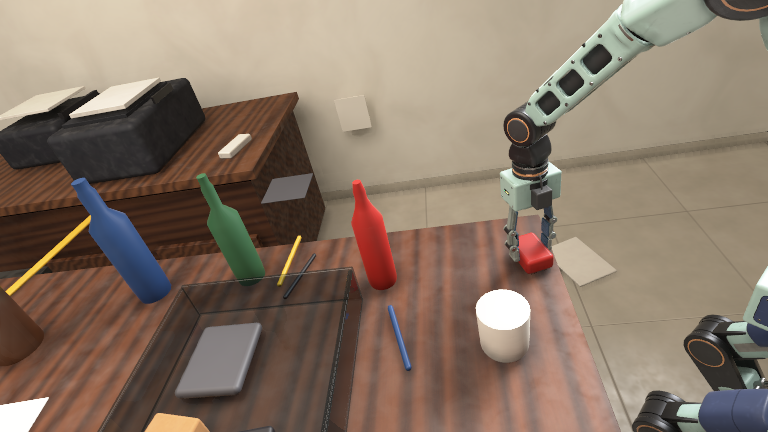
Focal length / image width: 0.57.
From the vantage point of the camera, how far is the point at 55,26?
7.192 ft

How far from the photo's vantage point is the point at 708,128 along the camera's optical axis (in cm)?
232.5

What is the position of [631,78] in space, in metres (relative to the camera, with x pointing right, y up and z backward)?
(1.218, 0.677, -2.193)

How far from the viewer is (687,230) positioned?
1950mm

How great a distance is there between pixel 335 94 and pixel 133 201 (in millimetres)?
1089

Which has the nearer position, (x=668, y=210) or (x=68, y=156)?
(x=68, y=156)

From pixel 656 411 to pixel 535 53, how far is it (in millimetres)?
1703

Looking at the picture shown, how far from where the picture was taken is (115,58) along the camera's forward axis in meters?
2.272

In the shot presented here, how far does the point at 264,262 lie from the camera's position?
44.15 inches

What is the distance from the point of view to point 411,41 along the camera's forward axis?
7.034ft

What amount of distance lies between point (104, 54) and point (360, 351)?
7.382 ft

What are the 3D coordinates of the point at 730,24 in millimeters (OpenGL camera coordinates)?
(1575, 871, -2025)

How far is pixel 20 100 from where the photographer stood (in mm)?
2440

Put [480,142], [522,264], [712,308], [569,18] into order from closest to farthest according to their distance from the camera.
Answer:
[522,264]
[712,308]
[569,18]
[480,142]

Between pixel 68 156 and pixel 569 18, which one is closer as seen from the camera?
pixel 68 156

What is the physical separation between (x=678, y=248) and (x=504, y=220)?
1.255 meters

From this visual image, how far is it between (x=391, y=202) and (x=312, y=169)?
487 millimetres

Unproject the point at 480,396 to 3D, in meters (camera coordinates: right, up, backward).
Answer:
(0.157, -0.294, -0.725)

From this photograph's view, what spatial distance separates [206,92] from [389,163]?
1050mm

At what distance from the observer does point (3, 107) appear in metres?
2.471

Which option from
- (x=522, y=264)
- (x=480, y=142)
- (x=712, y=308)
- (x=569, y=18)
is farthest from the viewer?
(x=480, y=142)

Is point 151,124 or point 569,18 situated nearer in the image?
point 151,124

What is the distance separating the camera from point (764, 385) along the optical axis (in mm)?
1033
